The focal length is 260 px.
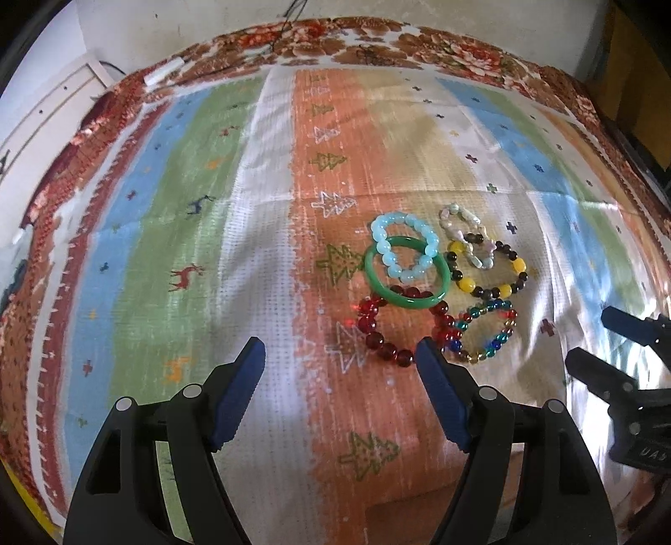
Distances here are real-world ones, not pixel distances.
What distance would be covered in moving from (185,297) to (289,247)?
101 mm

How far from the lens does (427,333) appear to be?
0.19 meters

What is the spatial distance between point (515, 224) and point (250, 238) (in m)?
0.28

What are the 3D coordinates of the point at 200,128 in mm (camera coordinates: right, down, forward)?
(-224, -237, 318)

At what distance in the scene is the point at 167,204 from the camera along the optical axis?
241 mm

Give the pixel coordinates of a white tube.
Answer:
(162,71)

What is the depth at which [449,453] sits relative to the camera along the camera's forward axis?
0.463ft

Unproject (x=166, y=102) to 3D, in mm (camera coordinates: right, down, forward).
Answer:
(-403, -403, 392)

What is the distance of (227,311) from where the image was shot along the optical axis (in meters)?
0.19

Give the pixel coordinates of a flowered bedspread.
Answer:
(419,45)

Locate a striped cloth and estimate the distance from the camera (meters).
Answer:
[268,234], 0.223 meters

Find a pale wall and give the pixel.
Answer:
(209,25)

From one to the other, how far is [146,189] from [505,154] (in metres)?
0.51

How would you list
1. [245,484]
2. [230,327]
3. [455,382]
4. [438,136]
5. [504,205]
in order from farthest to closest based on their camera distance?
[438,136]
[504,205]
[230,327]
[245,484]
[455,382]

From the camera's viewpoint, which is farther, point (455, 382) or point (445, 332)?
point (445, 332)

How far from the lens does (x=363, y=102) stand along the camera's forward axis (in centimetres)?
34.4

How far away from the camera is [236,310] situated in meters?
0.19

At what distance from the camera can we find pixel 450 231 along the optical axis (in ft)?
0.74

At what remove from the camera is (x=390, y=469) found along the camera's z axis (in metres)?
0.14

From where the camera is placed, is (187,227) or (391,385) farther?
(187,227)

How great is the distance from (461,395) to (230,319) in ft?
0.55
